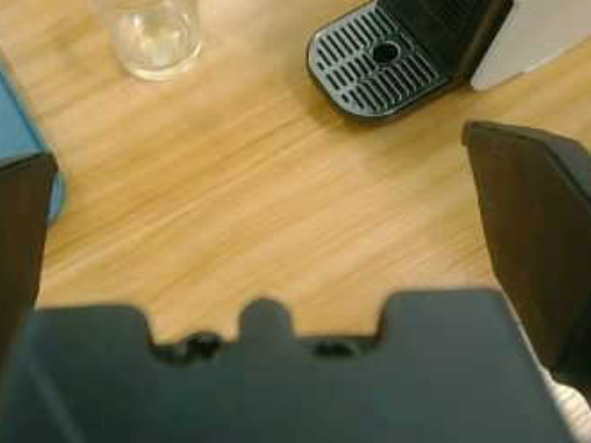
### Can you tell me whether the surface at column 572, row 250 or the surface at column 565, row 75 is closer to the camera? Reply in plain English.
Between the surface at column 572, row 250 and the surface at column 565, row 75, the lens is nearest to the surface at column 572, row 250.

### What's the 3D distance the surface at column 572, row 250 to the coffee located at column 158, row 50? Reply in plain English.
The straight-line distance between the surface at column 572, row 250 and the coffee located at column 158, row 50 is 32.8 cm.

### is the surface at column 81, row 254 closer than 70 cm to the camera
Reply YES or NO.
YES.

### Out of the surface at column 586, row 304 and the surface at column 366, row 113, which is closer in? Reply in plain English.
Weighing the surface at column 586, row 304 against the surface at column 366, row 113 for camera distance, the nearer is the surface at column 586, row 304.

